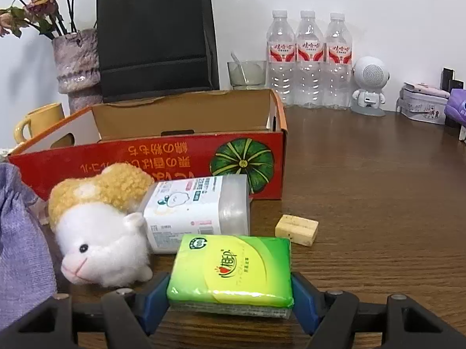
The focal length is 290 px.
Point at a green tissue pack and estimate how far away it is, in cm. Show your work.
Pixel: (241, 276)
Edges: (172, 271), (290, 278)
Apparent size = sqrt((290 - 172)**2 + (278 - 271)**2) = 118 px
True size ~ 5.6 cm
Distance from the camera = focal length * true size / apparent size = 290 * 5.6 / 118 = 13.8 cm
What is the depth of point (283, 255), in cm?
14.5
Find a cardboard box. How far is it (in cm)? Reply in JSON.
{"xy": [248, 137], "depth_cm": 25.0}
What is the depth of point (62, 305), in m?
0.078
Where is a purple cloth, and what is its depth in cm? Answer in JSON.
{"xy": [24, 265], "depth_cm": 17.2}
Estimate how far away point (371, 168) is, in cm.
34.0
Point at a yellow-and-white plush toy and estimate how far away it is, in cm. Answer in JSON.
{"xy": [101, 237], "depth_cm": 17.6}
